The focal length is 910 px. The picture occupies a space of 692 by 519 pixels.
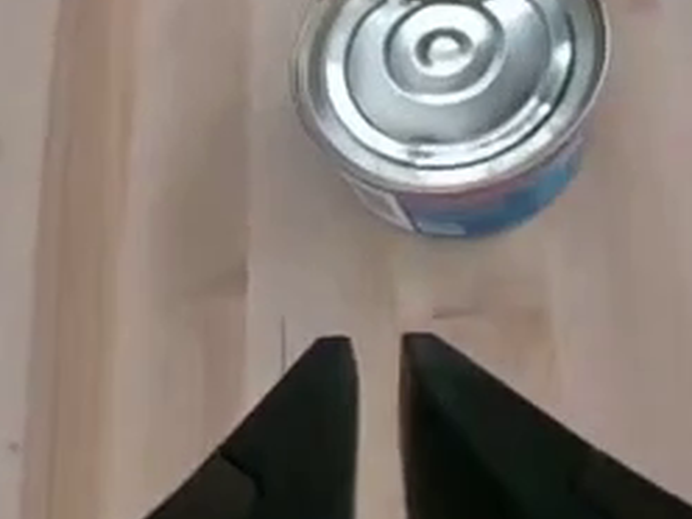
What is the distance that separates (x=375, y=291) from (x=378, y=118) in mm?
55

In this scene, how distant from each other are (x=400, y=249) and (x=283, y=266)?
3.7cm

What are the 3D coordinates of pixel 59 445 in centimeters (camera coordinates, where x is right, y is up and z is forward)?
(-8.9, -5.7, 27.9)

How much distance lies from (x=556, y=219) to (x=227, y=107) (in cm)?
11.6

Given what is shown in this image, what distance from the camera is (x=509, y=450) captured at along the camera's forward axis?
0.08 meters

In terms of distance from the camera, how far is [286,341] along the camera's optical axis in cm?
27.4

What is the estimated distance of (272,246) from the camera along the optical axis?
28.5 centimetres

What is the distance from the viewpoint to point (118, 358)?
0.932ft

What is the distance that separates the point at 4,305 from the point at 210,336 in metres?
0.08

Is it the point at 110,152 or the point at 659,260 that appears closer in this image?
the point at 659,260

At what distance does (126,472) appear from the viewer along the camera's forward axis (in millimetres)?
271

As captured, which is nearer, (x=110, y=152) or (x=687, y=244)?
(x=687, y=244)

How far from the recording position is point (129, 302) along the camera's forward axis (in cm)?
29.0

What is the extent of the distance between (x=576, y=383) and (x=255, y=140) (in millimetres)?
127

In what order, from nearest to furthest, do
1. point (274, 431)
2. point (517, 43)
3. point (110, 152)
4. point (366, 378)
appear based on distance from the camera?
1. point (274, 431)
2. point (517, 43)
3. point (366, 378)
4. point (110, 152)

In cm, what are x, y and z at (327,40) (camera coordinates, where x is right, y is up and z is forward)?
(-0.5, 6.3, 25.8)

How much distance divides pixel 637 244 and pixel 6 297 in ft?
0.66

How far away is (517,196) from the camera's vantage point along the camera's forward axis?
24.8 cm

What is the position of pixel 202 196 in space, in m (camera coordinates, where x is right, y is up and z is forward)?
(-0.048, 0.021, 0.297)

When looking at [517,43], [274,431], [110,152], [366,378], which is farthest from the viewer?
[110,152]

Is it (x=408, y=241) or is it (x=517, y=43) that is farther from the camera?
(x=408, y=241)

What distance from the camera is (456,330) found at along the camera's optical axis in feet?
0.86

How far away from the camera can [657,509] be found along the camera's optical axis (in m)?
0.07
